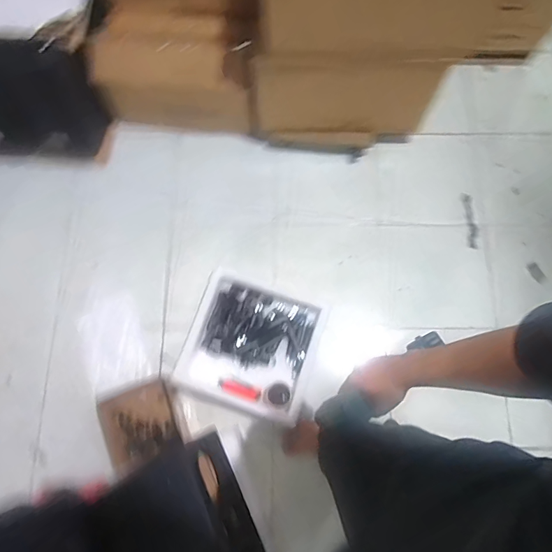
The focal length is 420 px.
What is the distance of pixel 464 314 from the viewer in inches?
61.29

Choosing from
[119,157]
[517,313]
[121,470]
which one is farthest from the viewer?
[119,157]

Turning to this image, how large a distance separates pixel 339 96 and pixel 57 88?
1034 mm

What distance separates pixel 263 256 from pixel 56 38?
0.996 metres

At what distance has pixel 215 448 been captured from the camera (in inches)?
49.38

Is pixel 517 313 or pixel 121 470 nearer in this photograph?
pixel 121 470

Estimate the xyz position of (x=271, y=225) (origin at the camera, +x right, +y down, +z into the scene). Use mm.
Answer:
(-18, -198, 1660)

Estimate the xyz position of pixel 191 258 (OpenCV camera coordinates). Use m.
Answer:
(-0.329, -0.067, 1.661)

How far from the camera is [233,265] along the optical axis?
1716 millimetres

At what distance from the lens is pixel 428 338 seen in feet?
2.232

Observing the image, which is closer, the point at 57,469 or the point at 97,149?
the point at 57,469

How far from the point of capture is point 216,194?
1.720 m

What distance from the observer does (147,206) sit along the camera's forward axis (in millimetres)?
1693

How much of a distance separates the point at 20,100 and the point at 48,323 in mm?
807

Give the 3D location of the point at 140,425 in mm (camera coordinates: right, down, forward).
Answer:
(-456, 503, 1425)

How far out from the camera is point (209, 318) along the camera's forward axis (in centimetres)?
152.4

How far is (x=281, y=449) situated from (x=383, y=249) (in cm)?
80.7

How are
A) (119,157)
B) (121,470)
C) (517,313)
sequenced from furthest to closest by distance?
(119,157) > (517,313) > (121,470)

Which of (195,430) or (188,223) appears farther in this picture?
(188,223)

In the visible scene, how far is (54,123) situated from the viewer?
62.83 inches

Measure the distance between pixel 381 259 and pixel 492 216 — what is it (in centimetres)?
47.5

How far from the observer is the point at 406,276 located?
5.259ft

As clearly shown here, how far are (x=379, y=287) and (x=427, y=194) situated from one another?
1.460 feet
